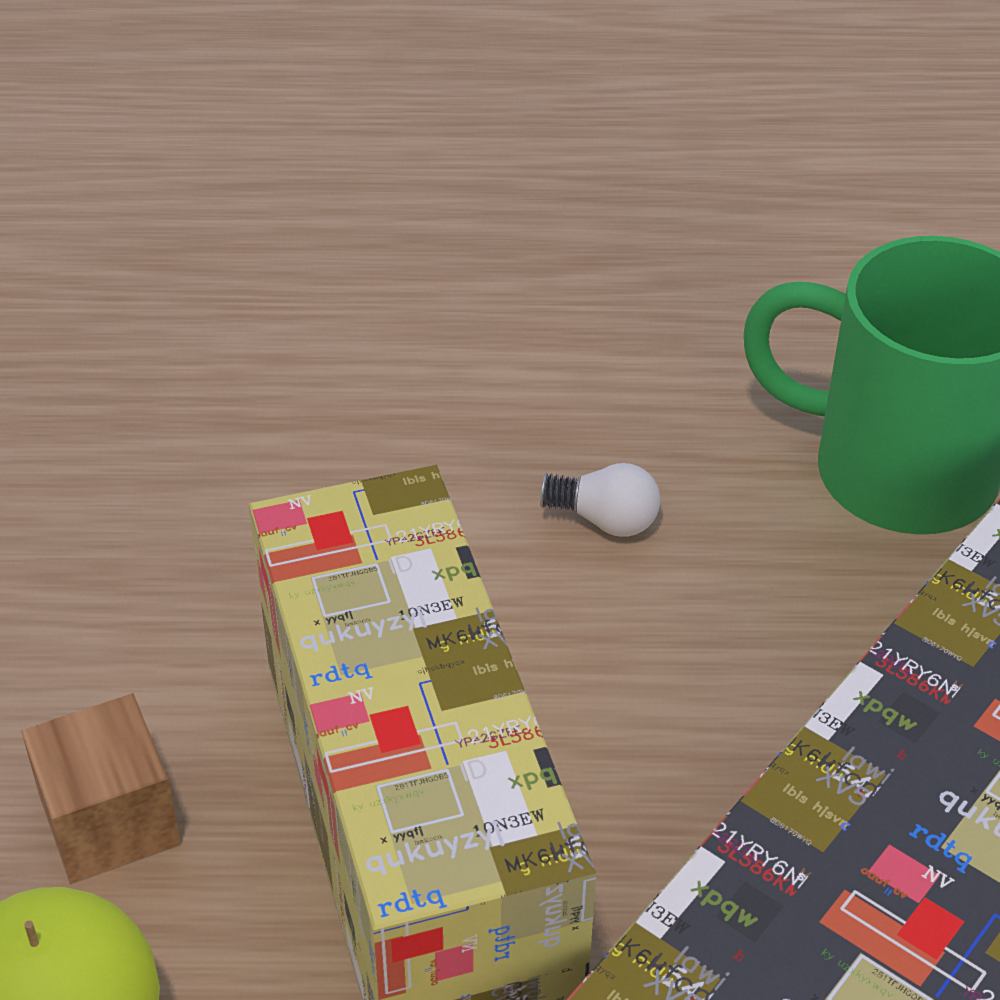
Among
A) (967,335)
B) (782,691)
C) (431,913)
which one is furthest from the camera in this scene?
(967,335)

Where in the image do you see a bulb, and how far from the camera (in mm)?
[607, 497], 735 mm

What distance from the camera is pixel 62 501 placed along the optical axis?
2.505 feet

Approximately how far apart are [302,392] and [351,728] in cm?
25.5

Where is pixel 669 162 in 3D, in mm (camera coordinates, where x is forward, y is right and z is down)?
(915, 78, -156)

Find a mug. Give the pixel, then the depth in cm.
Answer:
(898, 399), 71.0 cm

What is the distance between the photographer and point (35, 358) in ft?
2.690

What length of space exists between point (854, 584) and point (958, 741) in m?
0.124

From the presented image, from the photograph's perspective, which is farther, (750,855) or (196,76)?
(196,76)

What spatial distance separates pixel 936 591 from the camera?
0.665 m

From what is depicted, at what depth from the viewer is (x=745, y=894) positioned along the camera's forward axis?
58.3 cm

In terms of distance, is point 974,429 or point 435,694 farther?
point 974,429

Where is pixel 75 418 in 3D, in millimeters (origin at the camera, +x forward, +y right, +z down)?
(795, -170, -33)

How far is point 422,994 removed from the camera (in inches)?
22.29

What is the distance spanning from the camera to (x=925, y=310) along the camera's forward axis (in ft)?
2.502

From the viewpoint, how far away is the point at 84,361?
2.687ft

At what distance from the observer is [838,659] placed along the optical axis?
712 mm

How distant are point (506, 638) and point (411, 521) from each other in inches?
3.78

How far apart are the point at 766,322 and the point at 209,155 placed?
11.90 inches
